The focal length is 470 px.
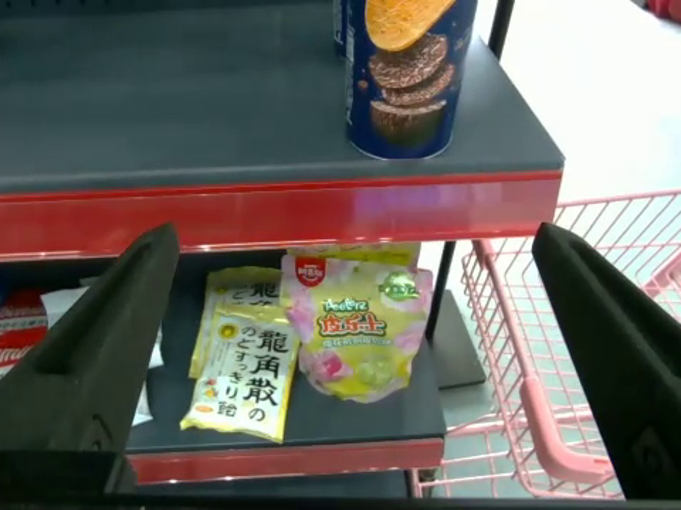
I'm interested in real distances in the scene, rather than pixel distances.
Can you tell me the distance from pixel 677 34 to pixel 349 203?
11.257ft

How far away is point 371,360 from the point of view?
574 mm

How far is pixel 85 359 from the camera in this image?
79mm

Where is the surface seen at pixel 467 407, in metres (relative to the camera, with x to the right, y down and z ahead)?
(0.300, 0.363, 1.122)

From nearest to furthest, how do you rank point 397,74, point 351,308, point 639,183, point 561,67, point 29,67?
point 397,74, point 29,67, point 351,308, point 639,183, point 561,67

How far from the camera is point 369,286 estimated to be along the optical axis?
1.729 feet

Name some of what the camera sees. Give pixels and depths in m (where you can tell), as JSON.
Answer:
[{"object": "pink wire cart", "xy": [542, 414]}, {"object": "pale floor", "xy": [632, 114], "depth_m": 2.241}]

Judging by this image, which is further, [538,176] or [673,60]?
[673,60]

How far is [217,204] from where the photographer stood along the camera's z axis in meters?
0.269

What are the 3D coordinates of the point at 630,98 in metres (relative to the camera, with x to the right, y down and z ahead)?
(1.413, -0.767, 2.337)

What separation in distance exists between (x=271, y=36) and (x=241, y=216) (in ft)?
0.774

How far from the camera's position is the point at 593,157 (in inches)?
79.02

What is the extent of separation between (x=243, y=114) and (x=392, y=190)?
0.401 ft

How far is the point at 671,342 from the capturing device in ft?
0.292

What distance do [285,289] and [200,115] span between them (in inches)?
10.49

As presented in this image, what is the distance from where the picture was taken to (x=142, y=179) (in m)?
0.265

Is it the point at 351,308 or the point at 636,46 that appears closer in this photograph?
the point at 351,308

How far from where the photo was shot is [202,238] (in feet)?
0.903
